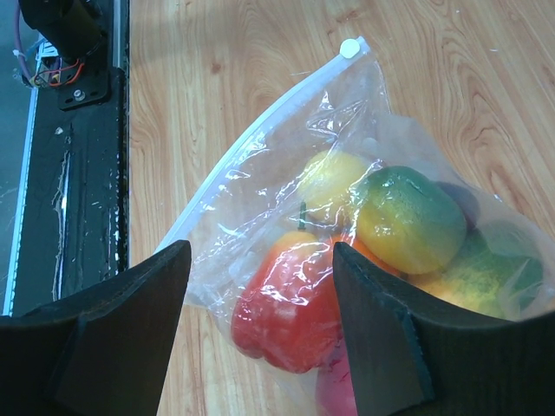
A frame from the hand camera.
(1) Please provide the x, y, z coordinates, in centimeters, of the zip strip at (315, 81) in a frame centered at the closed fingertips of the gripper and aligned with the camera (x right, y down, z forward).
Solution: (3.8, -11.8, 11.9)
